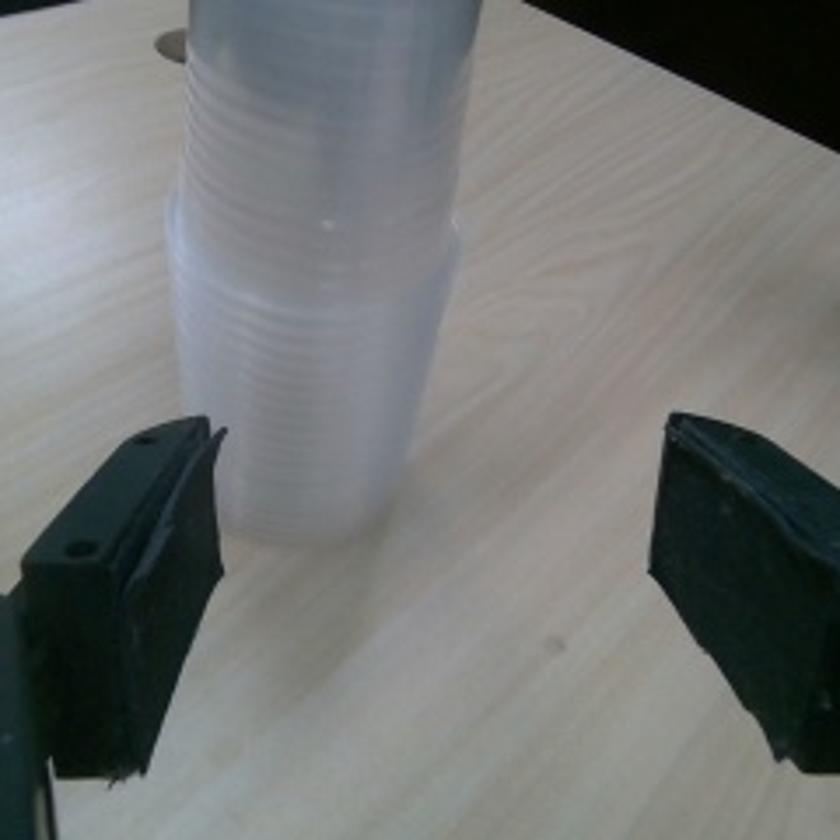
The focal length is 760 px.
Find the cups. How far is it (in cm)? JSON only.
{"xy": [323, 264], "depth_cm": 16.1}
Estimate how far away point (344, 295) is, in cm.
16.6
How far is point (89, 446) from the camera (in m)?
0.249
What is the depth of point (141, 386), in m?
0.269
